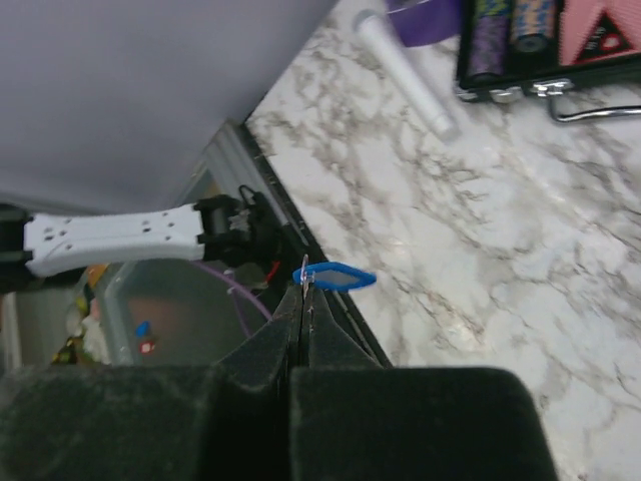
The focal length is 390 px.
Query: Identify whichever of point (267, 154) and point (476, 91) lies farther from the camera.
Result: point (267, 154)
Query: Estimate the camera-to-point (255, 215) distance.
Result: about 0.638 meters
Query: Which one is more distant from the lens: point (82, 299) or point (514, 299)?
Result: point (82, 299)
